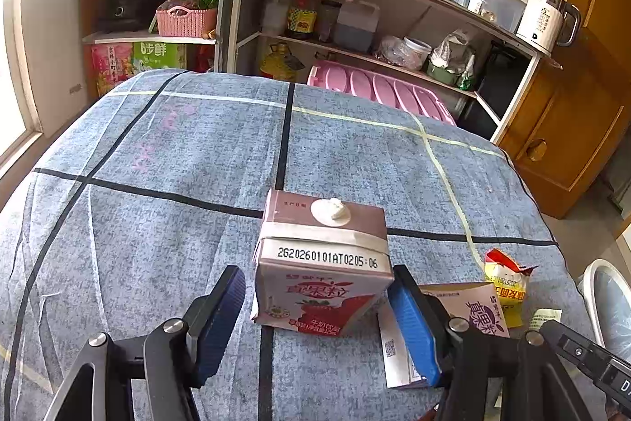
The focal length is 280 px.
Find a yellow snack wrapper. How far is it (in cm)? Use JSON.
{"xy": [508, 277], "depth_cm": 15.9}
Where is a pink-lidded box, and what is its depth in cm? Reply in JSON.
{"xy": [322, 263], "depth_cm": 9.3}
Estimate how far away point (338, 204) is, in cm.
10.9
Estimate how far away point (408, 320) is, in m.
0.09
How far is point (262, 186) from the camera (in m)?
0.21
